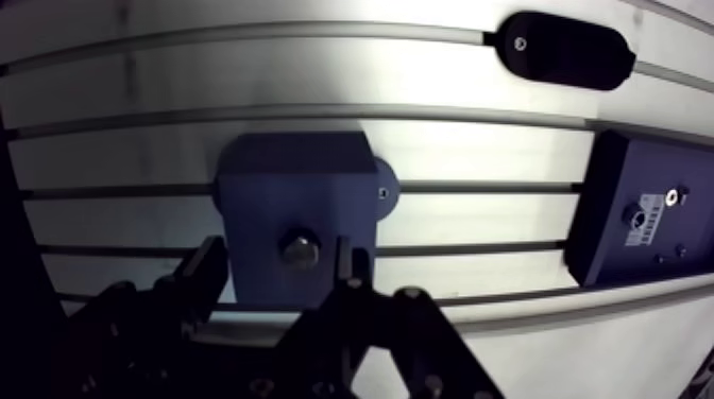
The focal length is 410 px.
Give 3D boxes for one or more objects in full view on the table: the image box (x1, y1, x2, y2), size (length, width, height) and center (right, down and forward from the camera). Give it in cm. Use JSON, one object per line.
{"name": "black oval plastic part", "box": [487, 12, 635, 90], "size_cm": [8.9, 4.2, 3.9], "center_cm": [12.7, -9.2, 21.4]}

